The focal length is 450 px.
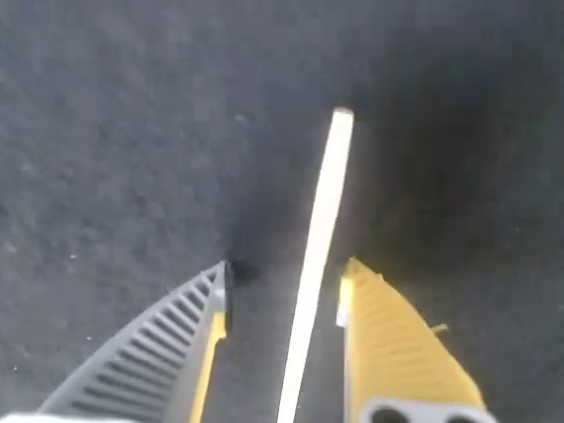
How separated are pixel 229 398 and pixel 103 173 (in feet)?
0.32

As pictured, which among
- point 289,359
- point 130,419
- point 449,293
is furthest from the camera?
point 289,359

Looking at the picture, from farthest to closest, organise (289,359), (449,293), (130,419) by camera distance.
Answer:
(289,359) > (449,293) > (130,419)

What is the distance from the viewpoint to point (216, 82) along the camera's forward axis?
86 mm

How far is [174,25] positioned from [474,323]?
10.9cm

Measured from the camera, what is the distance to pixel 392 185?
100 mm

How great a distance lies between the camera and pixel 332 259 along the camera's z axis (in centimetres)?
11.5

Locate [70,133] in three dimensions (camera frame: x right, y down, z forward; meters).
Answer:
(-0.044, -0.016, 0.094)

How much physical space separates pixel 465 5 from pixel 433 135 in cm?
2.5

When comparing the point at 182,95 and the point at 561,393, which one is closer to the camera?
the point at 182,95

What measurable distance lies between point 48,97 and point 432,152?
0.08m

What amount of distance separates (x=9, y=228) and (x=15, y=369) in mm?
68

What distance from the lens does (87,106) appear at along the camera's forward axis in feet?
0.29

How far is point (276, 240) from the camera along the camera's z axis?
11.1cm

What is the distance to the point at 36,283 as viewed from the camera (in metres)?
0.12

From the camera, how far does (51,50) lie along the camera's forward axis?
8.3 centimetres

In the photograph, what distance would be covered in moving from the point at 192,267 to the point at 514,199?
79 mm

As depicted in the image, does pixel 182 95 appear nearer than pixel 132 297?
Yes

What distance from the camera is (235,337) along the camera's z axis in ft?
0.45

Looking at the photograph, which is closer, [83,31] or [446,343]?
[83,31]

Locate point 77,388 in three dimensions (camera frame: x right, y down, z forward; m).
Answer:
(-0.037, 0.032, 0.082)

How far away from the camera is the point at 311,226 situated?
0.11 metres

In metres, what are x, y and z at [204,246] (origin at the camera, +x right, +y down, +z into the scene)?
(-0.020, 0.009, 0.113)
